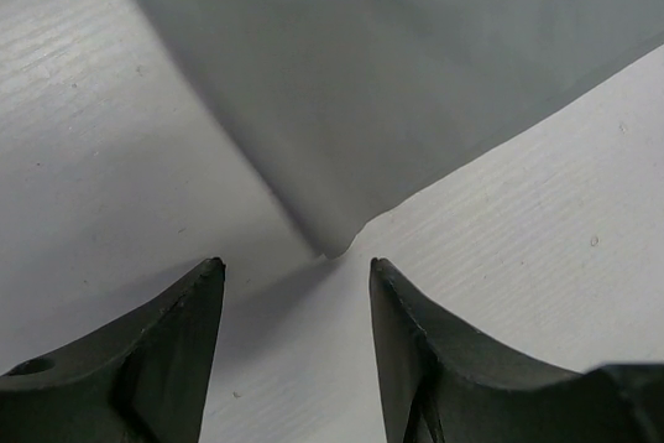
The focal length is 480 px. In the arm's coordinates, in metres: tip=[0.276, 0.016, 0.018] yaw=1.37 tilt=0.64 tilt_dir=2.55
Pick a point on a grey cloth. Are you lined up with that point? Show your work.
Grey cloth: at (370, 34)
Where the gripper would land, going straight down: (291, 254)
Offset right in the picture ≈ 0.025 m
Offset up in the picture ≈ 0.068 m
Picture right, in the arm's axes = (cos(yaw), sin(yaw)) = (cos(1.37), sin(1.37)) = (0.199, 0.980)
Picture up, in the arm's axes = (-sin(yaw), cos(yaw)) = (-0.980, 0.199)
Move = offset right × picture right + offset up × picture up = 0.025 × (0.199, 0.980) + 0.068 × (-0.980, 0.199) = (-0.062, 0.038) m
Goal = tip + move = (0.276, 0.016) + (-0.062, 0.038) = (0.214, 0.054) m
Distance to move = √((-0.062)² + 0.038²) = 0.073 m
Lined up (within 0.02 m)? 0.073 ≥ 0.02, so no
